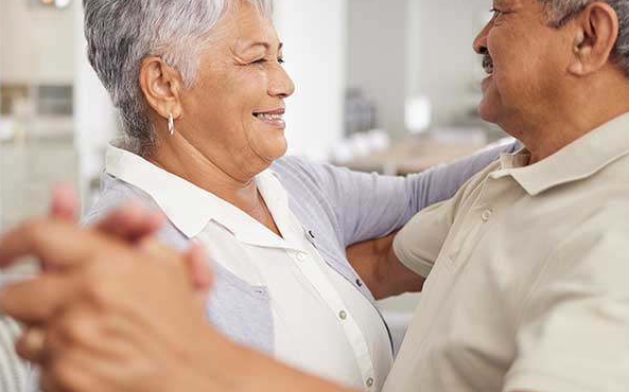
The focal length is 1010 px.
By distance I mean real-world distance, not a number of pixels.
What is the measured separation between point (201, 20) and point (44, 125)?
9.67 metres

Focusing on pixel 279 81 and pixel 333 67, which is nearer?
pixel 279 81

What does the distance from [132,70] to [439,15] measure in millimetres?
17164

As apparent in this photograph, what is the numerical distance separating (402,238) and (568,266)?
0.72m

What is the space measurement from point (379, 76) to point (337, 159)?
26.8 ft

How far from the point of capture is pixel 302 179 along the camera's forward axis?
189 centimetres

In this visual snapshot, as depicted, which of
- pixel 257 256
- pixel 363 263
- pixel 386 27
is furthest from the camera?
pixel 386 27

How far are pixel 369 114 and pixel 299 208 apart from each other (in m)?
15.2

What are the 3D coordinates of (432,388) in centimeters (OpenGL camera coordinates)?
(14, -22, -119)

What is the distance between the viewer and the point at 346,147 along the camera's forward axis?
438 inches

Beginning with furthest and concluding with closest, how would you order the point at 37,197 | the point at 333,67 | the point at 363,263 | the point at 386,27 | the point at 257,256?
the point at 386,27
the point at 333,67
the point at 37,197
the point at 363,263
the point at 257,256

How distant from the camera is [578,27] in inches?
47.5

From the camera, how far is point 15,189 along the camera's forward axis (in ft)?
31.5

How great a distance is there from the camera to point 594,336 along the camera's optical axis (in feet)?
3.06

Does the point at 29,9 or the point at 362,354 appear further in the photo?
the point at 29,9

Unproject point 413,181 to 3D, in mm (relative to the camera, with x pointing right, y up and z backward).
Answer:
(191, 28, -1983)

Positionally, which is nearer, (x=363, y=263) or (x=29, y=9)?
(x=363, y=263)

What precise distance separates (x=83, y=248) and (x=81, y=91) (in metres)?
10.6

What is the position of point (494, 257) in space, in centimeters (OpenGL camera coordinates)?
(21, -7, -118)

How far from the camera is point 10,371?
2.51 m

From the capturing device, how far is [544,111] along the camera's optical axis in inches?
49.5

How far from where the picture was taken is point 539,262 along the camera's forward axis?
3.65ft

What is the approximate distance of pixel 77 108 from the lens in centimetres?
1078
